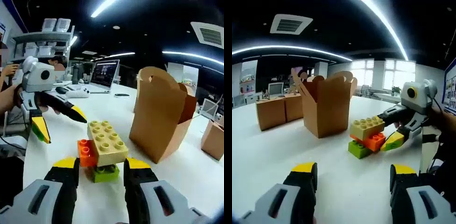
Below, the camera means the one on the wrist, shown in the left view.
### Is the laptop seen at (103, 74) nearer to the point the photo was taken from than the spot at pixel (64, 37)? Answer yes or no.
Yes

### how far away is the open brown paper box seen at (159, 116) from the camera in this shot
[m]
Around 0.14 m.

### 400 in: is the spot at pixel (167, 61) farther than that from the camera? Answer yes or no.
No

